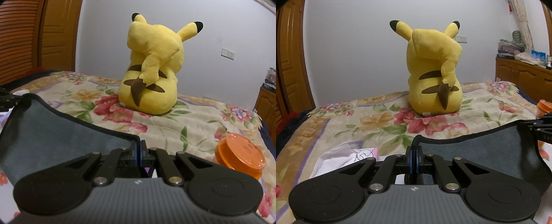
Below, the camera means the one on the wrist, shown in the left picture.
- delta depth point (96, 19) vs the wall switch plate at (226, 53)? I need it in cm.
- About 22.6 centimeters.
- delta depth point (196, 83) vs point (138, 40)? I need it in cm.
- About 92.1 centimeters.
- delta depth point (48, 48) vs point (194, 160)? I need it in cm.
- About 99.8 centimeters.
- delta depth point (70, 21) vs point (215, 167)? I need it in cm.
- About 112.2 centimeters.
- Length of the straight line joining the wall switch plate at (226, 53) and point (194, 160)? I need it in cm.
- About 149.3 centimeters.
- Estimate how far point (215, 167) lies from point (70, 21) in the physical scene. I need it in cm.
- About 193.1 centimeters.
